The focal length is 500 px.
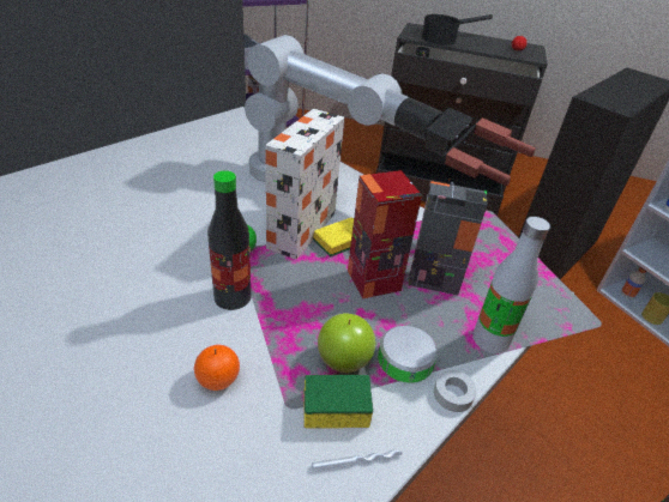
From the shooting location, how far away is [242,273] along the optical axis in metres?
0.77

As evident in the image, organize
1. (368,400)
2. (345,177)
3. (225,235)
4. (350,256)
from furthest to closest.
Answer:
(345,177) > (350,256) > (225,235) > (368,400)

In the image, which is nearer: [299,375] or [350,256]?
[299,375]

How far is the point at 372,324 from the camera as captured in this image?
0.81m

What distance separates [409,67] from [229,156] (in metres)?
1.38

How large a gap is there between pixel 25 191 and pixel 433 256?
0.81m

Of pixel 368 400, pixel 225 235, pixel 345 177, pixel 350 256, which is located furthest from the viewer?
pixel 345 177

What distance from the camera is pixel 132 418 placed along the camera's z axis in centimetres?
65.1

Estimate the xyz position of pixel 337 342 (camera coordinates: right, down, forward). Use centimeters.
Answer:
(0.4, 12.4, 68.5)

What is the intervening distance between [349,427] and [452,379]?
16.7 centimetres

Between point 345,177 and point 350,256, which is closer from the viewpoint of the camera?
point 350,256

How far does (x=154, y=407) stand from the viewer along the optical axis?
665 millimetres

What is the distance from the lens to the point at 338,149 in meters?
0.93

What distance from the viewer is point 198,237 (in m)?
0.94

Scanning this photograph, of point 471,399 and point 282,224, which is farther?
point 282,224

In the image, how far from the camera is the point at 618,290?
2203mm

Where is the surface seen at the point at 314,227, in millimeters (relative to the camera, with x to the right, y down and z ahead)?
(-37, -45, 945)

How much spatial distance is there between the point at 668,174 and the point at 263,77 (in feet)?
5.37

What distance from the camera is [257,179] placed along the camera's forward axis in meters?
1.10

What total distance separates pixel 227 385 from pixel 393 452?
233 mm

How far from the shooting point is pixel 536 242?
656 mm

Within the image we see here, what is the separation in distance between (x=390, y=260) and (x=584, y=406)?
132.1 cm

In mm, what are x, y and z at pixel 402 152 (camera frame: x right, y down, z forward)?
(369, -536, 2703)
